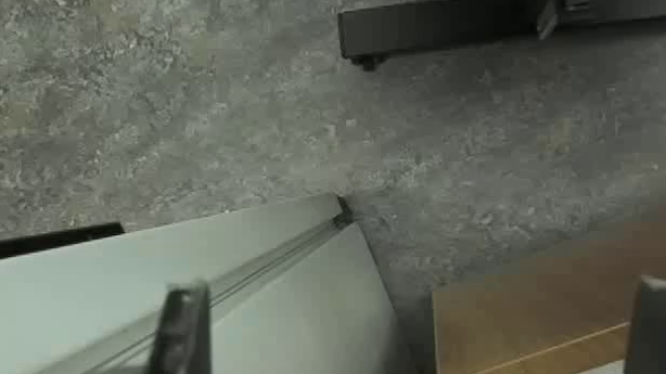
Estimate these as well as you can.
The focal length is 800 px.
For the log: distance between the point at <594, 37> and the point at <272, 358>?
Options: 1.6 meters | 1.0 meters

1.0 meters

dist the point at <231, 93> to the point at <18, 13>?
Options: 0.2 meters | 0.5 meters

0.5 meters

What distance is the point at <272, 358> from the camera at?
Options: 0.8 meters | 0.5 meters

0.5 meters

